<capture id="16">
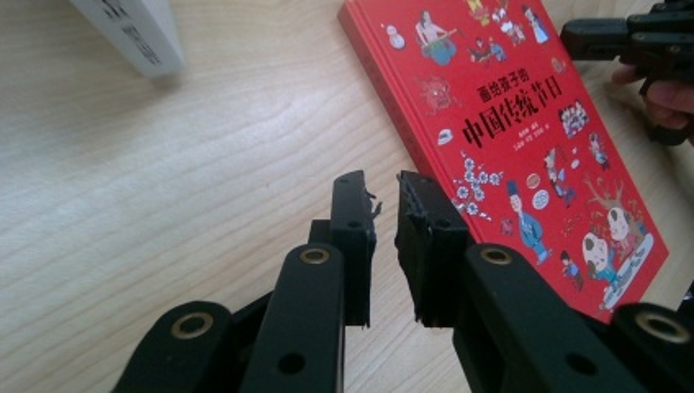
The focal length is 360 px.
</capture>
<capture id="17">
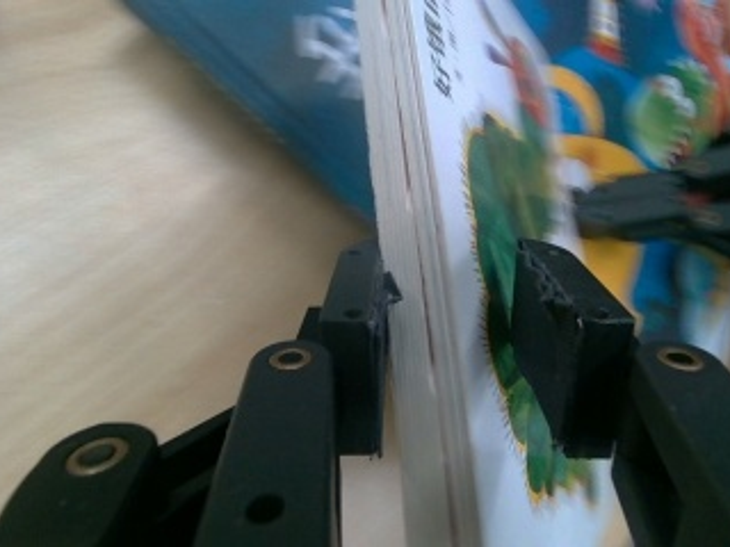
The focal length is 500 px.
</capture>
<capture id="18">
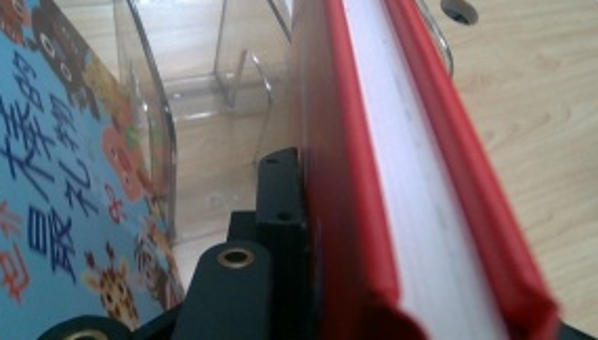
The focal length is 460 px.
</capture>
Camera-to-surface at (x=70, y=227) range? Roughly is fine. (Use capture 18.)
169 mm.

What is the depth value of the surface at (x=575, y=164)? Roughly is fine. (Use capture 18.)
461 mm.

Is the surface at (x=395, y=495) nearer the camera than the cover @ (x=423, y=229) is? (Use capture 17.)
No.

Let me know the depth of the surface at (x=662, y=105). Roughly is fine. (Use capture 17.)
237 mm.

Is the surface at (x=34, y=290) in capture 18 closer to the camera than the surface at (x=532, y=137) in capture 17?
Yes.

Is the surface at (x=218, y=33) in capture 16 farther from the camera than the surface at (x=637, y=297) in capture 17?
No.

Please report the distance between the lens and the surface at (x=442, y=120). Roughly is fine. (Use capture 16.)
192 mm.

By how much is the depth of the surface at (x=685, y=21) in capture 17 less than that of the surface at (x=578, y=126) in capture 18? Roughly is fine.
237 mm.

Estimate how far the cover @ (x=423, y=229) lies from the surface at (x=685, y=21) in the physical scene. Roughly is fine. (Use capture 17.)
262 mm.

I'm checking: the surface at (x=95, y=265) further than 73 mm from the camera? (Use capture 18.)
Yes.

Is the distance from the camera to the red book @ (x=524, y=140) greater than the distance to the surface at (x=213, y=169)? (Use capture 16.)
Yes.

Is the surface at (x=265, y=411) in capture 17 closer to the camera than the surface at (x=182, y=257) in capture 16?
Yes.

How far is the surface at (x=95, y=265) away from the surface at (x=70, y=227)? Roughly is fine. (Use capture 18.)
19 mm.

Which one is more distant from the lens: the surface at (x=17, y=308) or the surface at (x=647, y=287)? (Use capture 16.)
The surface at (x=647, y=287).

